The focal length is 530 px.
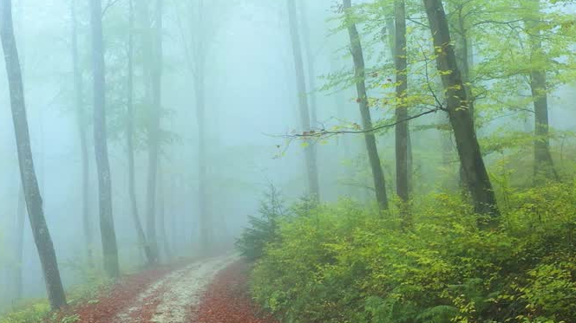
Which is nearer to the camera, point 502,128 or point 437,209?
point 437,209

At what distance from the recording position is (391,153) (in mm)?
27643

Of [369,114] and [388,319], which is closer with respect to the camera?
[388,319]

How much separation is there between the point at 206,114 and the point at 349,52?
41.7 m

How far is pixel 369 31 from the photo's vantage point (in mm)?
14476

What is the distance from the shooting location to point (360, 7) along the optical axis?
46.0 feet

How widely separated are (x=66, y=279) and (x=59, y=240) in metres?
19.0

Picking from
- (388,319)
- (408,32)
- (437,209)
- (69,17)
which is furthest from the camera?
(69,17)

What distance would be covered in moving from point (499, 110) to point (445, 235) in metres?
6.36

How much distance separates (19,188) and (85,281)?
22.6 m

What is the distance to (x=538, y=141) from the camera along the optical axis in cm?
1580

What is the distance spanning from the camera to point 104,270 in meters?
21.1

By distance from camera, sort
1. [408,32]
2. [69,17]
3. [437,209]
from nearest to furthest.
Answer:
[437,209], [408,32], [69,17]

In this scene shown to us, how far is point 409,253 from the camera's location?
8659mm

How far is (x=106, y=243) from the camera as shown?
21.0m

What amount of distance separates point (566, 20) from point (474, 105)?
2.46 metres

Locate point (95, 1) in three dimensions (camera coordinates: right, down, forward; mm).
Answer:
(-8216, -6827, 22176)

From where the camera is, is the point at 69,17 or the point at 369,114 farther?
the point at 69,17

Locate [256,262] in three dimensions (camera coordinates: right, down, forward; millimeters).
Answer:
(-1140, 3539, 18239)

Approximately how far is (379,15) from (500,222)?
7673 mm

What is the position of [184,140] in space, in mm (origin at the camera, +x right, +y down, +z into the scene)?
(-9484, -1859, 47428)

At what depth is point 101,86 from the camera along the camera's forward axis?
71.5ft

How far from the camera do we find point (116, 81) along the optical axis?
26.1 meters
